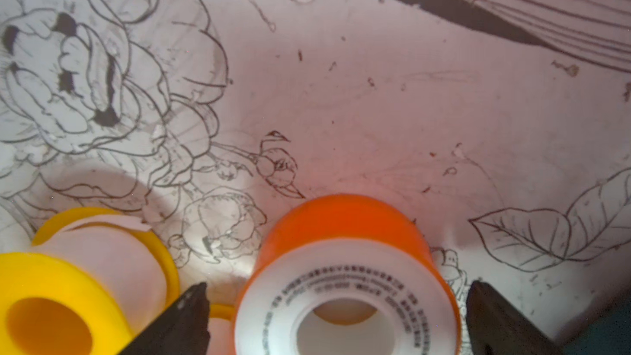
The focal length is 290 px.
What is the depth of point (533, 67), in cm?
9.5
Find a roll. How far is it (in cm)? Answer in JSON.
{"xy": [347, 323], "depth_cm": 11.6}
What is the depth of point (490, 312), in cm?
8.8
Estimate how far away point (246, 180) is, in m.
0.106
